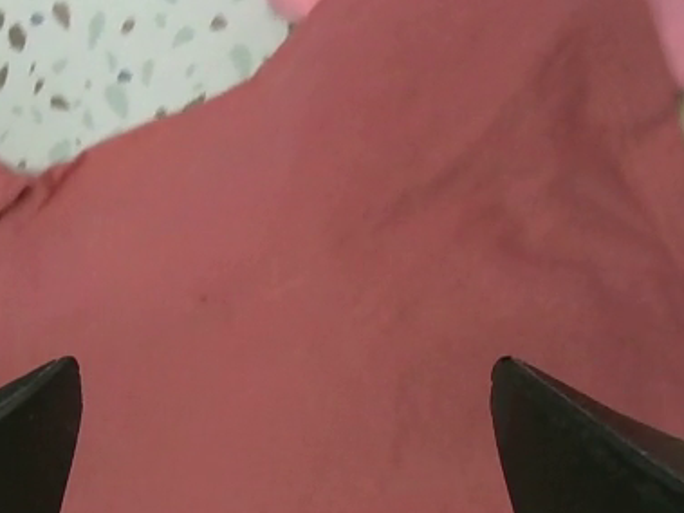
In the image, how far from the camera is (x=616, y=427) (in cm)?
10.6

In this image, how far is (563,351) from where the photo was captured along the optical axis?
14.50 inches

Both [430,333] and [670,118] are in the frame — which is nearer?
[670,118]

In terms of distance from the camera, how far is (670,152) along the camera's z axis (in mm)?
322

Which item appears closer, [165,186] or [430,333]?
[430,333]

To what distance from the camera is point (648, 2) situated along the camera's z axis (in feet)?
0.994

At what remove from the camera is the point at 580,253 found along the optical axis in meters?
0.359

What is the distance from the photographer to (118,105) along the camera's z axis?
1.494ft

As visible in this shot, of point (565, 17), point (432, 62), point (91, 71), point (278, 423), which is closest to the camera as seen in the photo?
point (565, 17)

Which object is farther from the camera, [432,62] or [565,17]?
[432,62]

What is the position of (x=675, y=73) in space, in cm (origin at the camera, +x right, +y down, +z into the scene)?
(13.7, -7.5, 30.5)

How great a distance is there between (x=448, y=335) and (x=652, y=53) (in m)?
0.166

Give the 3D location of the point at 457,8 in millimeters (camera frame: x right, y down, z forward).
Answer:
(52, -113, 332)

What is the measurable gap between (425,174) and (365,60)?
64 millimetres

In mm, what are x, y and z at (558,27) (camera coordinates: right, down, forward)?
(92, -97, 313)

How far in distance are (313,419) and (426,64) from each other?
8.19 inches

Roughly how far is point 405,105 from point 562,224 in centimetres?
9.5

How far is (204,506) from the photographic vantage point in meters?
0.439

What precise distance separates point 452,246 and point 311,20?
137 mm

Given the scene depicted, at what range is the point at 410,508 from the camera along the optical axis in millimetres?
397

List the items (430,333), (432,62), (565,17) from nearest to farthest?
(565,17), (432,62), (430,333)

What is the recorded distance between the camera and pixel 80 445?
18.45 inches

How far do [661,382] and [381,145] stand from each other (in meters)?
0.180
